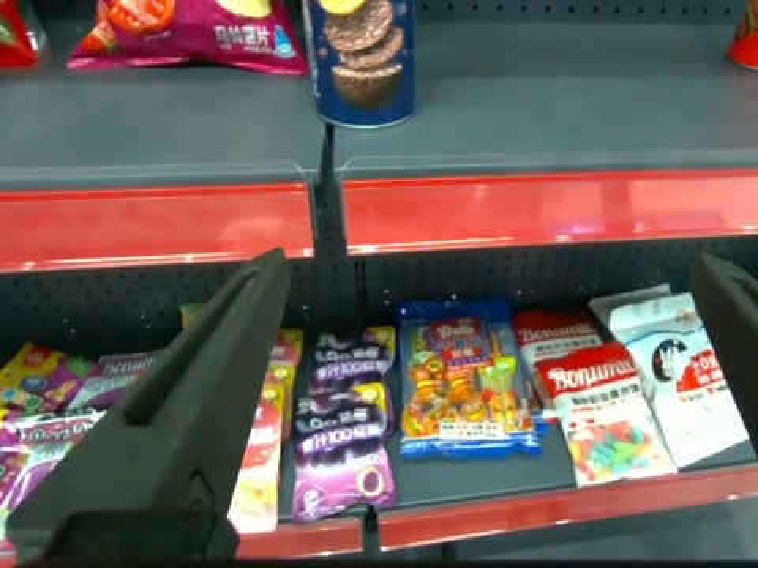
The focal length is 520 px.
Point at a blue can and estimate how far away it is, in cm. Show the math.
Location: (362, 56)
Endpoints: (311, 63), (414, 63)
Size in the image = 414 - 311 = 103 px
Physical size: about 6.1 cm
Distance = focal length * physical size / size in the image = 520 * 6.1 / 103 = 30.8 cm
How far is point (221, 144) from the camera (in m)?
0.291
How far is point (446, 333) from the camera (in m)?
0.695
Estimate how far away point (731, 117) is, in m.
0.356
